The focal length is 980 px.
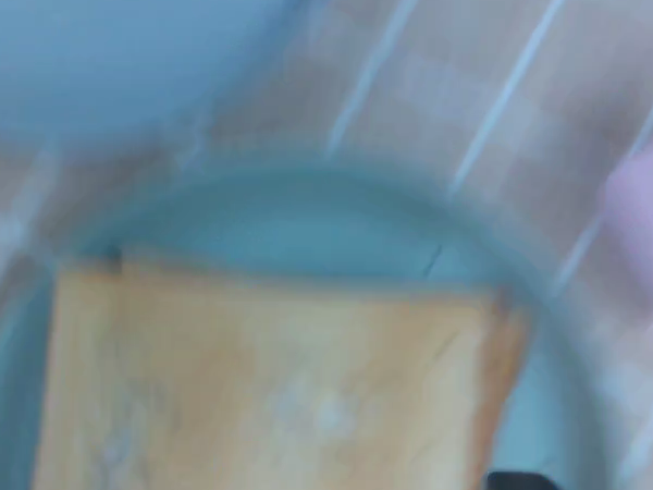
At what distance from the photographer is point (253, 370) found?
0.728ft

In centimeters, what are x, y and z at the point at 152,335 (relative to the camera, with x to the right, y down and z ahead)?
(-4.1, 2.1, 22.8)

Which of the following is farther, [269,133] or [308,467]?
[269,133]

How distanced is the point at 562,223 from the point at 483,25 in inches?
2.54

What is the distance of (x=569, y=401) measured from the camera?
10.17 inches

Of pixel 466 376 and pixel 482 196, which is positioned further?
pixel 482 196

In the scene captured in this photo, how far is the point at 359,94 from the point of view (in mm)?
298

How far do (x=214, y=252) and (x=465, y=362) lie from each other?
9.3 cm

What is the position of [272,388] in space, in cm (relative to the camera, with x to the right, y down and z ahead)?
(-1.2, 3.2, 22.0)

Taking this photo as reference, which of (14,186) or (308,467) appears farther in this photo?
(14,186)

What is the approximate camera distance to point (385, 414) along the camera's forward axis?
214mm

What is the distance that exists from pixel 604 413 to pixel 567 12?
0.116 meters

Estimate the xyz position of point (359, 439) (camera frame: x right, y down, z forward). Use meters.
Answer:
(0.007, 0.043, 0.214)

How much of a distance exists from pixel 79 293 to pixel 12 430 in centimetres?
6.6

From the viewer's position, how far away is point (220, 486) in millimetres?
217

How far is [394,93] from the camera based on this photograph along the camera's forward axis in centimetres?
29.6

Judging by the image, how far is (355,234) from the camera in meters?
0.275

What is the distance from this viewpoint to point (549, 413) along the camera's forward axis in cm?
26.1

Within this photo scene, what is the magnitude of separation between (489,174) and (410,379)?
0.089m

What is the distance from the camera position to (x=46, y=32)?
1.022 ft
